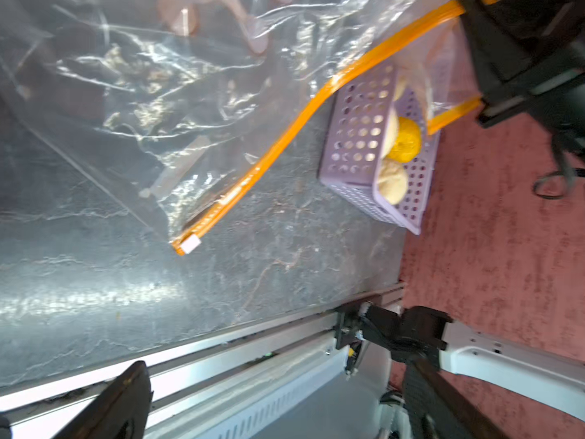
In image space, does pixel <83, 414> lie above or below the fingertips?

below

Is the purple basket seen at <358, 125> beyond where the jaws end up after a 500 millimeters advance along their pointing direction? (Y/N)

N

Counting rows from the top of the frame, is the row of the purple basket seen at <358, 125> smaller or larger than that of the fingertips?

smaller

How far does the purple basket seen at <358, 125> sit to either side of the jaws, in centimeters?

right 10.1 centimeters

